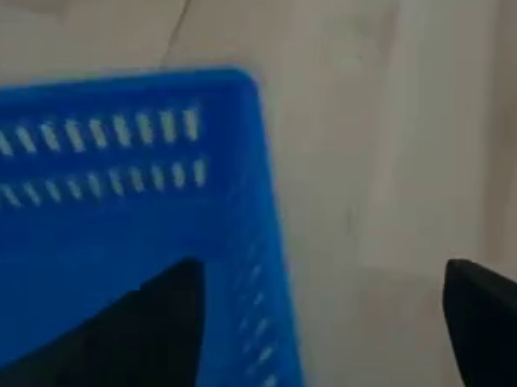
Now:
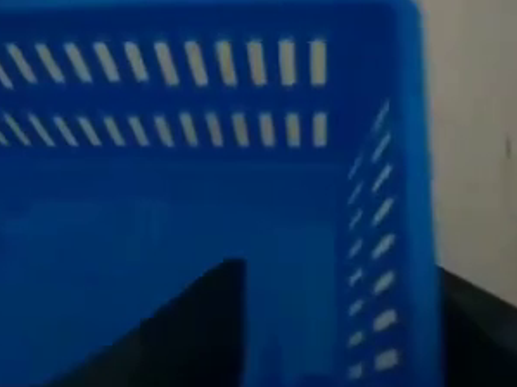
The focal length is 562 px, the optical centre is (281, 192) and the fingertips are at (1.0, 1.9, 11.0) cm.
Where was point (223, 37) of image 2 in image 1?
[119, 112]
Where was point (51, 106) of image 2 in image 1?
out of view
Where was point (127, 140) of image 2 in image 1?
[42, 199]
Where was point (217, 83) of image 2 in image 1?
[115, 146]
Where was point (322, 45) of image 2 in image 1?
[194, 112]
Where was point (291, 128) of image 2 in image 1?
[177, 174]
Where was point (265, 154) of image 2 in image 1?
[158, 197]
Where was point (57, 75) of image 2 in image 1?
out of view
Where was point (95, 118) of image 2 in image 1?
[16, 184]
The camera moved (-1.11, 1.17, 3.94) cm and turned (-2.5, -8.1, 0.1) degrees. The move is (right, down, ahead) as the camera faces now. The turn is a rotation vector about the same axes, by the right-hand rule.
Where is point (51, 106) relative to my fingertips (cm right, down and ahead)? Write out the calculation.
Match in image 1: out of view, so can't triangulate
Depth: about 14.6 cm
Right of the camera = (x - centre x) * depth / focal length = (51 - 281) * 14.6 / 562 = -6.0 cm
Down from the camera = (y - centre y) * depth / focal length = (106 - 192) * 14.6 / 562 = -2.2 cm
From the fingertips = (right, down, depth) - fingertips = (-6.0, -2.2, 14.6) - (1.0, 1.9, 11.0) = (-7.0, -4.1, 3.6) cm
Between the fingers? no
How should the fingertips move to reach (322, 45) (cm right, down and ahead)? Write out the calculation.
Match in image 1: (194, 112)
Lens distortion: small
Without the rotation = (194, 112) rotated by (2.5, 8.1, -0.1) degrees = (274, 88)
Disparity in x = 274 - 322 = -48 px
Pixels from centre = 274 - 281 = -7 px
Depth = (focal length * move right - pixels from centre * move ahead) / disparity = (562 * (-1.11) - (-7) * 3.94) / (-48) = (-623.82 - (-27.58)) / (-48) = -596.24 / (-48) = 12.4 cm
Right of the camera = (x - centre x) * depth / focal length = (322 - 281) * 12.4 / 562 = 0.9 cm
Down from the camera = (y - centre y) * depth / focal length = (45 - 192) * 12.4 / 562 = -3.2 cm
From the fingertips = (right, down, depth) - fingertips = (0.9, -3.2, 12.4) - (1.0, 1.9, 11.0) = (-0.1, -5.1, 1.4) cm
Between the fingers? no
